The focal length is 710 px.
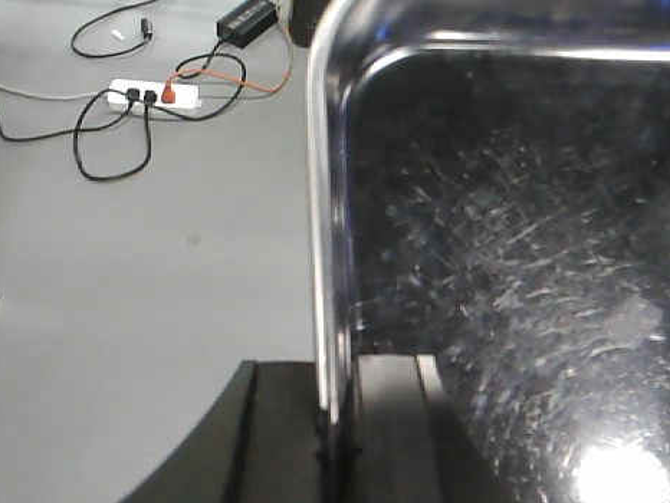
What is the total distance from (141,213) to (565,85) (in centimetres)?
137.5

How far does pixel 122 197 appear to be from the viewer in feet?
4.942

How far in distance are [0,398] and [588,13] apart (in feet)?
4.115

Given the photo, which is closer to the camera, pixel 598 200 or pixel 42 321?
pixel 598 200

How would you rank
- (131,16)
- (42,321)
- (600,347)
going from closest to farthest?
1. (600,347)
2. (42,321)
3. (131,16)

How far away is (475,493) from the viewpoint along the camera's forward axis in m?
0.080

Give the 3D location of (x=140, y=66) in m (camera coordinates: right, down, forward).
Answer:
(-0.490, -0.465, 1.755)

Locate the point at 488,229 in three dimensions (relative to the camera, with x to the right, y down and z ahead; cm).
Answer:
(4.0, -0.6, 18.6)

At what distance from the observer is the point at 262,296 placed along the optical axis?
4.590 ft

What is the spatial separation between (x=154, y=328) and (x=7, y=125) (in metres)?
0.644

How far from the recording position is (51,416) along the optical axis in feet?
3.990

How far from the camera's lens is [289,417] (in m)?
0.096

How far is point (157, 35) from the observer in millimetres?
1837

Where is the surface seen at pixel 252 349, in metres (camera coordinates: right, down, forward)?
(-0.154, 0.182, 1.336)

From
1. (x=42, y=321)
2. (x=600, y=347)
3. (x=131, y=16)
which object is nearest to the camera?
(x=600, y=347)

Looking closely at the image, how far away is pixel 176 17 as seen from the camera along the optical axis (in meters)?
1.888

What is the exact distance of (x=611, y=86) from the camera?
0.651ft

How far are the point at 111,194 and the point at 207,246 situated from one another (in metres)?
0.249

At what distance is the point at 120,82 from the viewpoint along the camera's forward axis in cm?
169.1

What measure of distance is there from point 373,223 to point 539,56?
6.7 centimetres

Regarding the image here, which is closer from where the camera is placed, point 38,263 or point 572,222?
point 572,222

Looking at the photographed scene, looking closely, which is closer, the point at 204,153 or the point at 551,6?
the point at 551,6

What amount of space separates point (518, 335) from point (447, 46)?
3.16 inches
